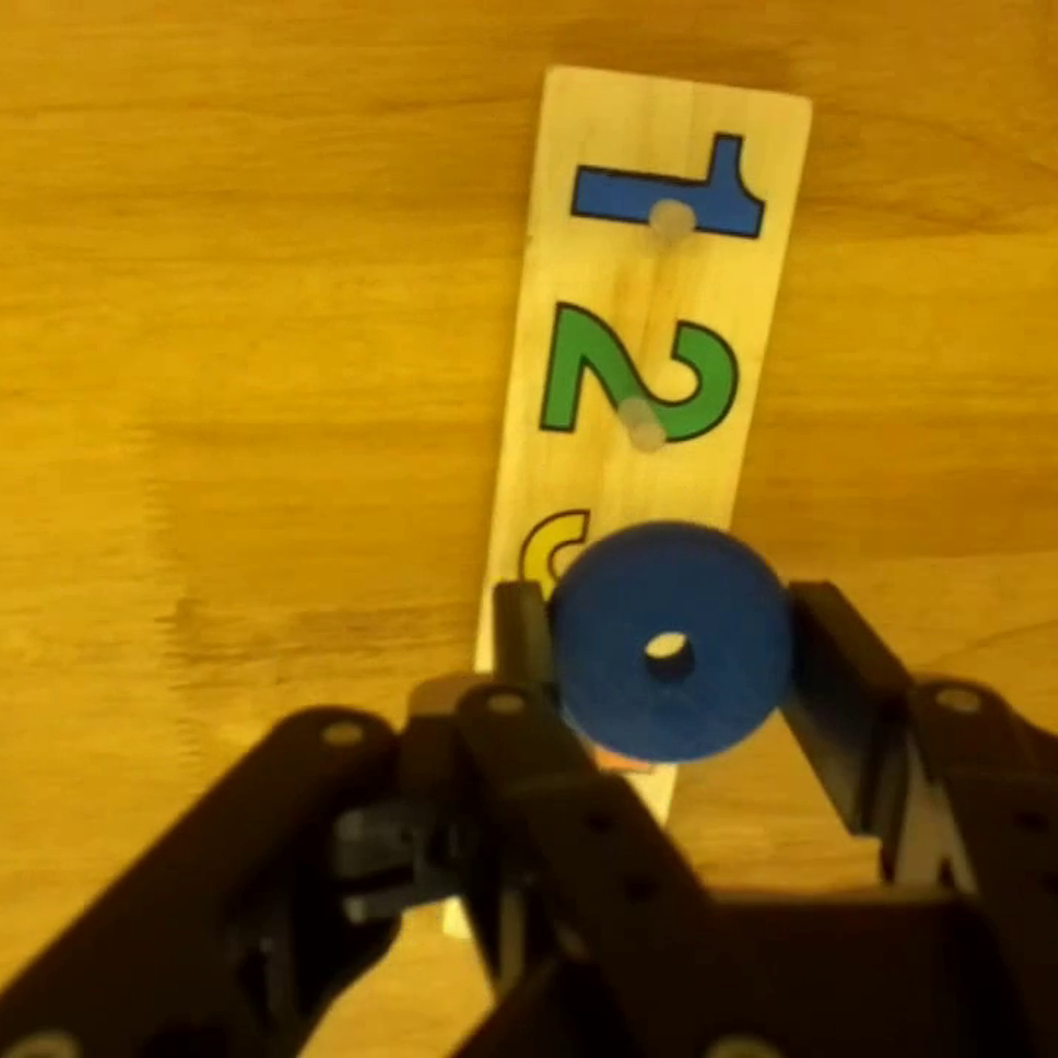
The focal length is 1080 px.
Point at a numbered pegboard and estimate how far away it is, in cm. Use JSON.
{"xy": [650, 287], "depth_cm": 23.5}
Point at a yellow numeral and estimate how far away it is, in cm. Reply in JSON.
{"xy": [537, 554], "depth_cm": 25.7}
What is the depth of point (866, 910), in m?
0.095
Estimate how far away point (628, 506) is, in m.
0.253
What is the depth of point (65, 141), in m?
0.223
